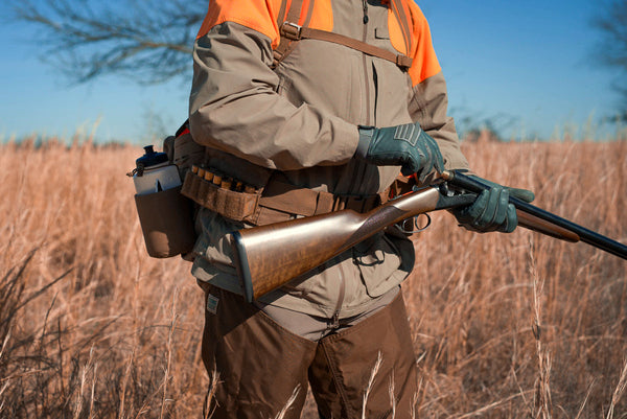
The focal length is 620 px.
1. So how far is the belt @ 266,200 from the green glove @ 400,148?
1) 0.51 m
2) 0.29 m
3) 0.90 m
2)
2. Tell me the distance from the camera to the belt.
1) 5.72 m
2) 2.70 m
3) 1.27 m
3)
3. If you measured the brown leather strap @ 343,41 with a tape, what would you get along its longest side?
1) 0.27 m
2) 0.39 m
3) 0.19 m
1)
